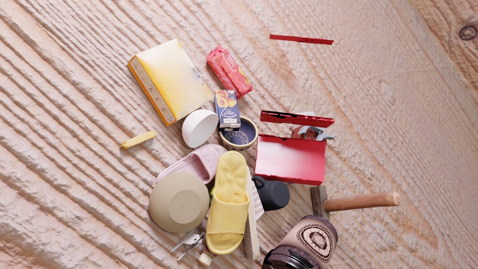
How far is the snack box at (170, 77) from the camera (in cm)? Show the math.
Edge pixels: (149, 48), (191, 112)
Physical size ≈ 20.4 cm
Apparent size = √((191 − 149)² + (112 − 48)²) = 77 px
Focal length ≈ 340 px
Distance from the camera = focal length × physical size / apparent size = 340 × 20.4 / 77 = 90.1 cm
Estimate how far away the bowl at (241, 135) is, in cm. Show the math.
Edge pixels: (224, 146), (255, 124)
Physical size ≈ 11.3 cm
Apparent size = √((255 − 224)² + (146 − 124)²) = 38 px
Distance from the camera = focal length × physical size / apparent size = 340 × 11.3 / 38 = 101.1 cm
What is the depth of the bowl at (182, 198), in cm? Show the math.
Edge pixels: (179, 171), (178, 233)
Physical size ≈ 14.9 cm
Apparent size = √((179 − 178)² + (233 − 171)²) = 62 px
Distance from the camera = focal length × physical size / apparent size = 340 × 14.9 / 62 = 81.7 cm
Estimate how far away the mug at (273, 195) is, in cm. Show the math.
Edge pixels: (256, 175), (270, 210)
Physical size ≈ 11.2 cm
Apparent size = √((270 − 256)² + (210 − 175)²) = 38 px
Distance from the camera = focal length × physical size / apparent size = 340 × 11.2 / 38 = 100.2 cm
